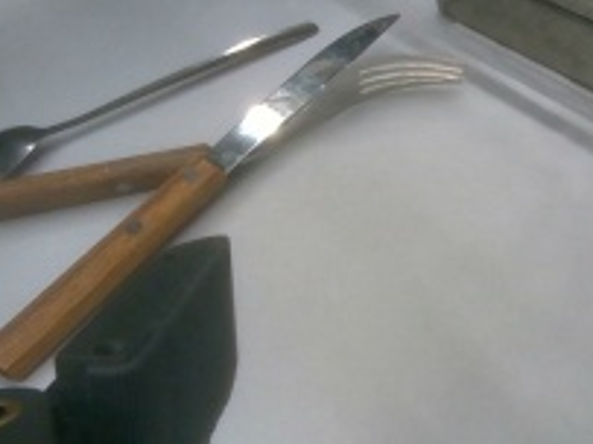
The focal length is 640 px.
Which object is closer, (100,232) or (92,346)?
(92,346)

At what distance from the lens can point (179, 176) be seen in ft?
0.782

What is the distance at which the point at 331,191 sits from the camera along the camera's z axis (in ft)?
0.784

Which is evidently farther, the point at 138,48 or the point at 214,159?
the point at 138,48

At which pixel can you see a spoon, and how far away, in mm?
(97, 106), 310 mm

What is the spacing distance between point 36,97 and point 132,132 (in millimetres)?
67

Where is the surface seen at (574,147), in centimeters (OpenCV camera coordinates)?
(10.3, -2.8, 22.4)

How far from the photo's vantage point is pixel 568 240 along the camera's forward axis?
19.9cm

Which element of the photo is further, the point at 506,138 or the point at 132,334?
the point at 506,138

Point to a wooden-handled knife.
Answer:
[144, 246]

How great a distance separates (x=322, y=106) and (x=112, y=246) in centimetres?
9.9

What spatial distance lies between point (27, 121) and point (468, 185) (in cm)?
20.8

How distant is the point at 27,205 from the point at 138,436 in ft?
0.707

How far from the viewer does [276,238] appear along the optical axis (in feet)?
0.759

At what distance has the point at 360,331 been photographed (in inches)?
7.79

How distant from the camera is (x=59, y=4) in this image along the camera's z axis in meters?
0.382

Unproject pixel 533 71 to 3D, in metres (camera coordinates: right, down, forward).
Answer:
(0.099, -0.063, 0.255)

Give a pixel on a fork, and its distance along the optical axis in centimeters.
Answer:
[416,74], 26.0 centimeters

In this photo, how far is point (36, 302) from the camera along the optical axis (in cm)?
22.0

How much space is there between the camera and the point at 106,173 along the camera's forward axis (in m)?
0.257
